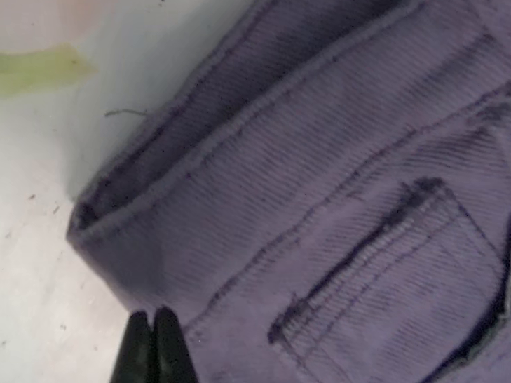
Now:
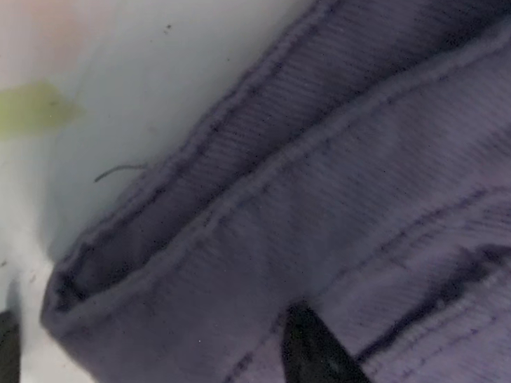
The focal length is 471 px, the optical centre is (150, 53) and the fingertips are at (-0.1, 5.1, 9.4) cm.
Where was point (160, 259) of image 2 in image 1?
[158, 186]
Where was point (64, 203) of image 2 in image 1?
[83, 143]
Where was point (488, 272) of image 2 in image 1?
[423, 199]
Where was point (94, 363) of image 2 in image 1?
[107, 269]
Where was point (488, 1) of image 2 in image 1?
out of view
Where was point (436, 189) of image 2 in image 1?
[377, 130]
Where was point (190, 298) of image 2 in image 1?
[184, 211]
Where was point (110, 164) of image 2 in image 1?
[118, 107]
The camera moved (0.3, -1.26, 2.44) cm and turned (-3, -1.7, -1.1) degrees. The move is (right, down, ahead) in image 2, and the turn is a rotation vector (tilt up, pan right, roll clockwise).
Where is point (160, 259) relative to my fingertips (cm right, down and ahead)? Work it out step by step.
Match in image 1: (158, 186)
Lens distortion: small
Corrected for the turn = (158, 186) rotated by (3, 1.7, 1.1) degrees = (170, 160)
Parallax in y = 160 - 259 = -99 px
Pixels from centre = 160 - 53 = 107 px
Depth = (focal length * move down - pixels from centre * move ahead) / parallax = (471 * (-1.26) - 107 * 2.44) / (-99) = (-593.46 - 261.08) / (-99) = -854.54 / (-99) = 8.6 cm
Right of the camera: about 0.2 cm
Down from the camera: about 3.5 cm
From the fingertips = (right, down, depth) - fingertips = (0.2, 3.5, 8.6) - (-0.1, 5.1, 9.4) = (0.3, -1.6, -0.8) cm
Between the fingers? maybe
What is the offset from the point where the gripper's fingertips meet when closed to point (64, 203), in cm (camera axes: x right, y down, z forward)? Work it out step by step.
Match in image 1: (83, 143)
Lens distortion: small
Corrected for the turn = (83, 143) rotated by (3, 1.7, 1.1) degrees = (96, 116)
Parallax in y = 116 - 203 = -87 px
Pixels from centre = 116 - 53 = 63 px
Depth = (focal length * move down - pixels from centre * move ahead) / parallax = (471 * (-1.26) - 63 * 2.44) / (-87) = (-593.46 - 153.72) / (-87) = -747.18 / (-87) = 8.6 cm
Right of the camera: about -1.6 cm
Down from the camera: about 2.5 cm
From the fingertips = (right, down, depth) - fingertips = (-1.6, 2.5, 8.6) - (-0.1, 5.1, 9.4) = (-1.5, -2.6, -0.8) cm
Between the fingers? no
